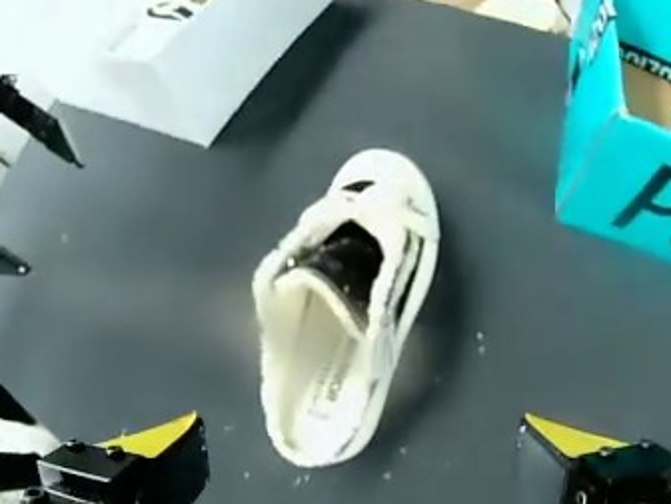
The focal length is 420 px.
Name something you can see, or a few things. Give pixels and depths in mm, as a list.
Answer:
- shoe (334,303): 262 mm

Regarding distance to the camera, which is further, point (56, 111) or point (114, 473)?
point (56, 111)

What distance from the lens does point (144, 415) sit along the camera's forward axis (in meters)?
0.349

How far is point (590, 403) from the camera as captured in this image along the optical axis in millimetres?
284

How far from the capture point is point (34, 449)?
1146 millimetres

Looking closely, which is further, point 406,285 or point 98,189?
point 98,189

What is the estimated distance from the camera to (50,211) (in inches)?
18.76

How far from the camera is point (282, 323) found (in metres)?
0.287

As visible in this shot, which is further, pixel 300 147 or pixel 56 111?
pixel 56 111

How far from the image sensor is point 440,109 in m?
0.420

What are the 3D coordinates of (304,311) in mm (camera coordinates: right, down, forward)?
(-22, 42, 300)

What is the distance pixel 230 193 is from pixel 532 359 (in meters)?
0.325

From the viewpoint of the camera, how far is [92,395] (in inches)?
14.39

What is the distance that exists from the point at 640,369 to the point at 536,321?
4.31 inches

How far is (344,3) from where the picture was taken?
52.3 centimetres

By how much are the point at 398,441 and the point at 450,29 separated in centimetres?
47.1

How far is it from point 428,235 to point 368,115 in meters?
0.181

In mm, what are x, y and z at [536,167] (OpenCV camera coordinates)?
(194, -86, 375)
